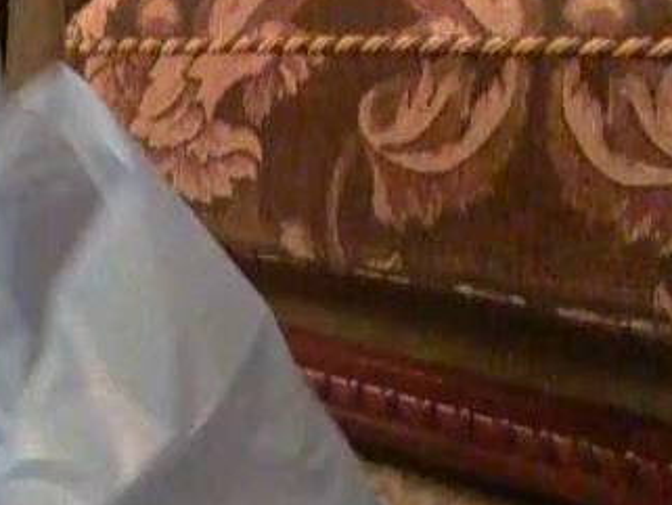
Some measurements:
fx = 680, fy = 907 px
> Who's farther from the camera here, pixel (616, 82) or pixel (379, 346)?
a) pixel (379, 346)
b) pixel (616, 82)
a
> Work out how far pixel (522, 290) is from the camera's viewpoint.
a) 1078 mm
b) 619 mm
b
> What's the spatial distance between pixel (379, 346) and pixel (647, 133)?
a) 34 mm
b) 304 mm
c) 147 mm
d) 71 mm
b
> I need to know if pixel (158, 36) is closer than 2000 mm to the camera.
a) No
b) Yes
b
> I'd like to know the distance between pixel (522, 290) and pixel (367, 61).
a) 198 mm
b) 341 mm
c) 67 mm
d) 115 mm
a
> What's the camera depth reading for pixel (208, 193)?
a) 662 mm
b) 329 mm
c) 1331 mm
d) 2676 mm
a
